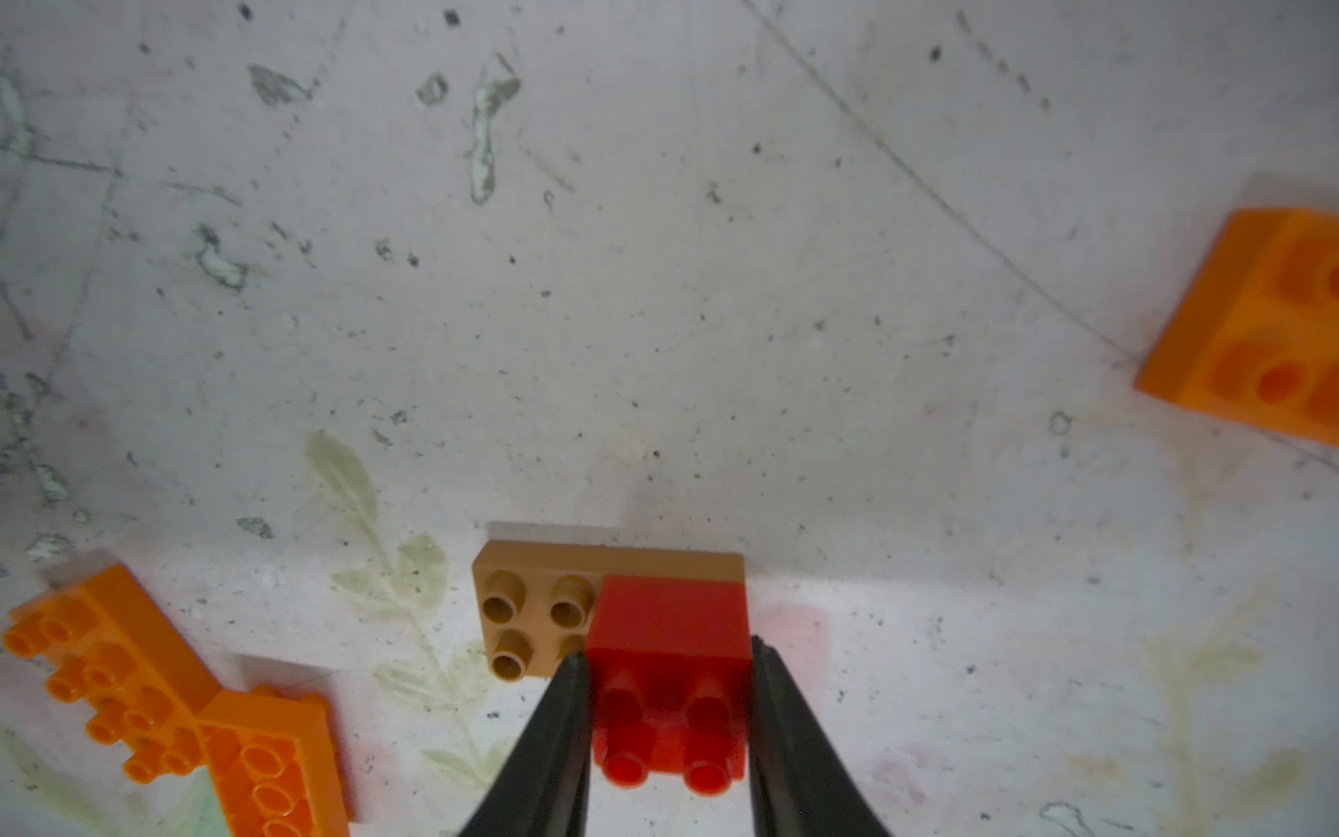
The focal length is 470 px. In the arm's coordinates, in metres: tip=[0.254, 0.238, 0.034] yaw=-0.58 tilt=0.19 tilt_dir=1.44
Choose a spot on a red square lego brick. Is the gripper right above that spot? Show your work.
Red square lego brick: at (667, 643)
Where the gripper would land: (666, 677)
Error right in the picture ≈ 0.000 m
Error up in the picture ≈ 0.009 m
Picture right, in the arm's axes = (cos(yaw), sin(yaw)) = (cos(-0.58), sin(-0.58)) = (0.836, -0.548)
Picture up, in the arm's axes = (-sin(yaw), cos(yaw)) = (0.548, 0.836)
Move = error right × picture right + error up × picture up = 0.000 × (0.836, -0.548) + 0.009 × (0.548, 0.836) = (0.005, 0.008) m
Goal = tip + move = (0.254, 0.238) + (0.005, 0.008) = (0.259, 0.246) m
Distance to move = √(0.005² + 0.008²) = 0.009 m
Lined up (within 0.02 m)? 0.009 < 0.02, so yes
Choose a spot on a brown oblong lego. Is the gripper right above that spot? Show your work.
Brown oblong lego: at (537, 582)
Where the gripper would land: (666, 677)
Error right in the picture ≈ -0.032 m
Error up in the picture ≈ 0.008 m
Picture right, in the arm's axes = (cos(yaw), sin(yaw)) = (cos(-0.58), sin(-0.58)) = (0.836, -0.548)
Picture up, in the arm's axes = (-sin(yaw), cos(yaw)) = (0.548, 0.836)
Move = error right × picture right + error up × picture up = -0.032 × (0.836, -0.548) + 0.008 × (0.548, 0.836) = (-0.022, 0.024) m
Goal = tip + move = (0.254, 0.238) + (-0.022, 0.024) = (0.232, 0.262) m
Distance to move = √((-0.022)² + 0.024²) = 0.033 m
Lined up (within 0.02 m)? 0.033 ≥ 0.02, so no
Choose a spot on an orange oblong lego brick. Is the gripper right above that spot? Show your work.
Orange oblong lego brick: at (127, 667)
Where the gripper would land: (666, 677)
Error right in the picture ≈ -0.156 m
Error up in the picture ≈ -0.029 m, after correcting for the viewing angle (in raw pixels, the point is above the landing spot)
Picture right, in the arm's axes = (cos(yaw), sin(yaw)) = (cos(-0.58), sin(-0.58)) = (0.836, -0.548)
Picture up, in the arm's axes = (-sin(yaw), cos(yaw)) = (0.548, 0.836)
Move = error right × picture right + error up × picture up = -0.156 × (0.836, -0.548) + (-0.029) × (0.548, 0.836) = (-0.146, 0.061) m
Goal = tip + move = (0.254, 0.238) + (-0.146, 0.061) = (0.108, 0.299) m
Distance to move = √((-0.146)² + 0.061²) = 0.158 m
Lined up (within 0.02 m)? 0.158 ≥ 0.02, so no
